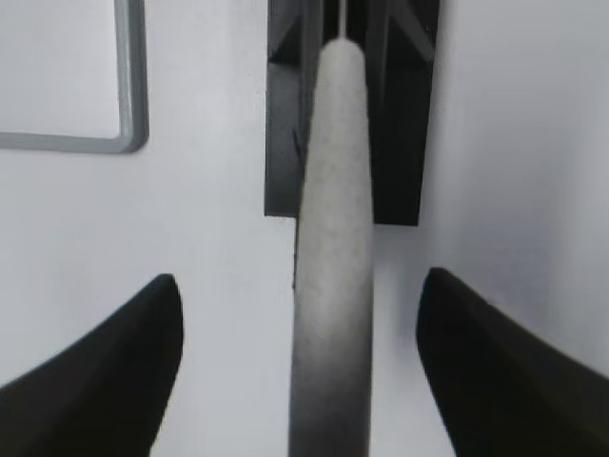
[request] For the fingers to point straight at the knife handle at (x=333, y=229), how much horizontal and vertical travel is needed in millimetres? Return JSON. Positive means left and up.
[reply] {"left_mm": -6, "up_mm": 31}
